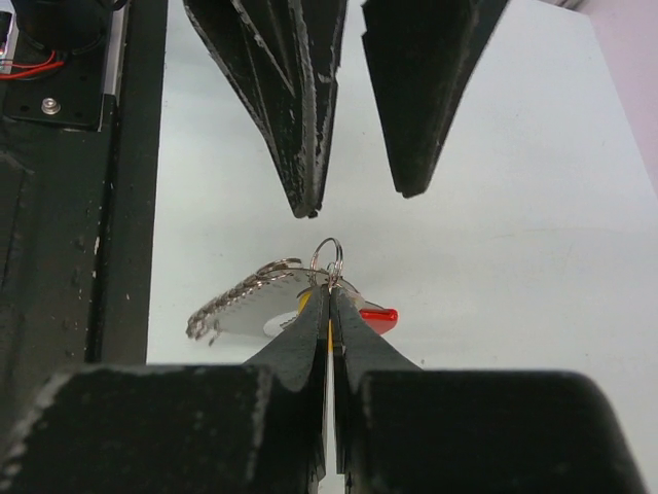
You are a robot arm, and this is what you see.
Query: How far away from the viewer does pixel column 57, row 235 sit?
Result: 320 millimetres
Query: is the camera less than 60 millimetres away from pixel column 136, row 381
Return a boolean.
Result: true
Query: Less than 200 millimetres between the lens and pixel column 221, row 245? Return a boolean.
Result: false
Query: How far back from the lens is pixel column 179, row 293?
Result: 340 millimetres
